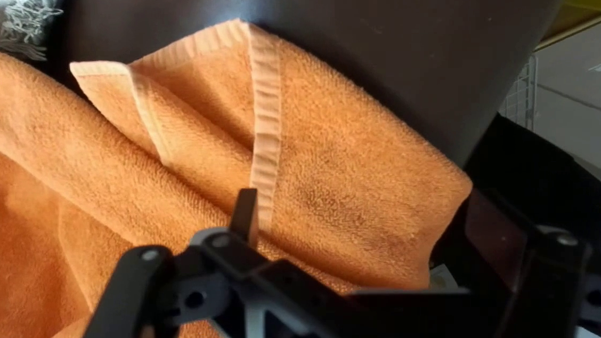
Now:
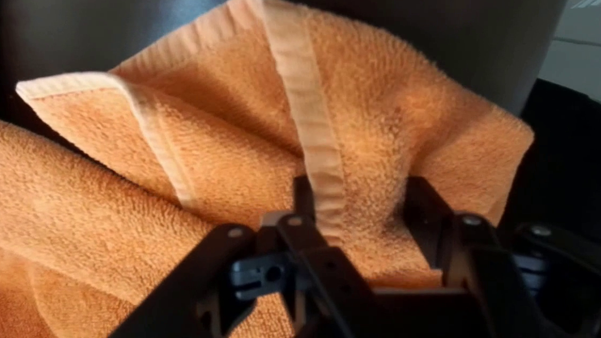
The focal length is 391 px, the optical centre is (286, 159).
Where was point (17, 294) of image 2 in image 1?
[40, 227]
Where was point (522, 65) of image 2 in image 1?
[462, 127]
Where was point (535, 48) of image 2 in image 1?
[474, 116]
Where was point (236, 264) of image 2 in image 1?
on the gripper
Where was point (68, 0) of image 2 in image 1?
[128, 6]
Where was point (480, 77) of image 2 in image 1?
[428, 130]
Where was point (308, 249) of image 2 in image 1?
on the gripper
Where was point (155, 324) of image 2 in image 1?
on the gripper
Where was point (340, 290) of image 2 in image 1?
on the gripper
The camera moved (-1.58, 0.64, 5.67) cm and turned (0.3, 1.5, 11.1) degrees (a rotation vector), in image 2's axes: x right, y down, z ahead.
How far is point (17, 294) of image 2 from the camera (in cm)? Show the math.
Same point in image 1: (40, 227)
Lens distortion: small
Without the rotation = (40, 227) rotated by (-0.3, -1.5, -11.1) degrees = (44, 278)
Parallax in x = 44 - 17 = 27 px
Pixels from centre = 44 - 286 = -242 px
Depth = (focal length · move right - pixels from centre · move ahead) / parallax = (391 · (-1.58) - (-242) · 5.67) / 27 = (-617.78 - (-1372.14)) / 27 = 754.36 / 27 = 27.9 cm
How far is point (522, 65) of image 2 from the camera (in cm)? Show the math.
Same point in image 1: (462, 127)
Lens distortion: small
Without the rotation = (462, 127) rotated by (-0.3, -1.5, -11.1) degrees = (441, 97)
Parallax in x = 441 - 522 = -81 px
Pixels from centre = 441 - 286 = 155 px
Depth = (focal length · move right - pixels from centre · move ahead) / parallax = (391 · (-1.58) - 155 · 5.67) / (-81) = (-617.78 - 878.85) / (-81) = -1496.63 / (-81) = 18.5 cm
